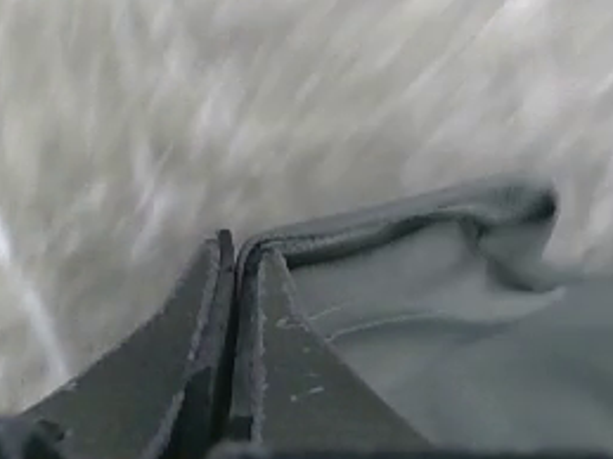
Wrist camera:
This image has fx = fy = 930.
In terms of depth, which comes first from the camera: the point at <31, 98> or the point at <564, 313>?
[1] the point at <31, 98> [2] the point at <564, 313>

1

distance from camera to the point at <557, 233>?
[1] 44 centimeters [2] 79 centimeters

1

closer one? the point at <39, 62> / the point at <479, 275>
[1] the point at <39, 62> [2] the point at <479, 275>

1

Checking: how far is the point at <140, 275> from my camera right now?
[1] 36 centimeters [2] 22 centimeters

1

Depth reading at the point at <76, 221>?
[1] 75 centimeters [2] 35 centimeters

2

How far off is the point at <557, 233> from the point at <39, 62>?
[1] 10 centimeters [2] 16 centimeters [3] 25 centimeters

3

